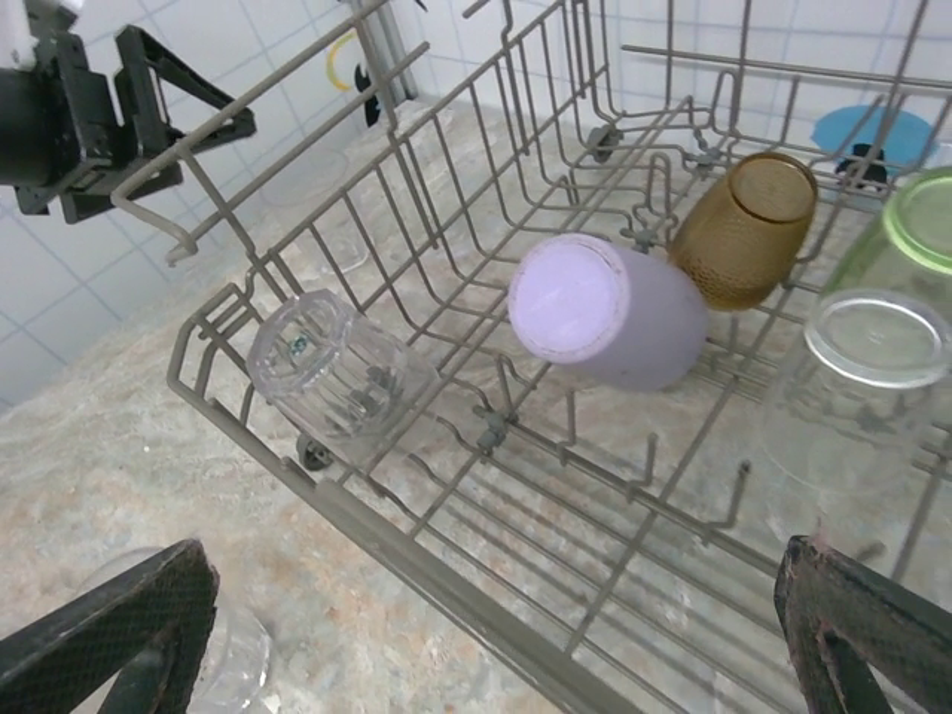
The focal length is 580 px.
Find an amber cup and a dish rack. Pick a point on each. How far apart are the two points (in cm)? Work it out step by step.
Amber cup: at (738, 241), depth ≈ 32.6 cm
Dish rack: at (589, 536), depth ≈ 35.0 cm
Gap across the image ≈ 19.0 cm
Depth gap = 35.0 - 32.6 = 2.4 cm
Straight-line distance = √(gap across the image² + depth gap²) = √(19.0² + 2.4²) = 19.2 cm
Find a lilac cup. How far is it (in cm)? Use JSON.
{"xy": [600, 308], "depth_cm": 26.0}
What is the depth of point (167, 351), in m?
0.549
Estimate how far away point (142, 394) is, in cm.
51.9
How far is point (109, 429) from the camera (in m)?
0.502
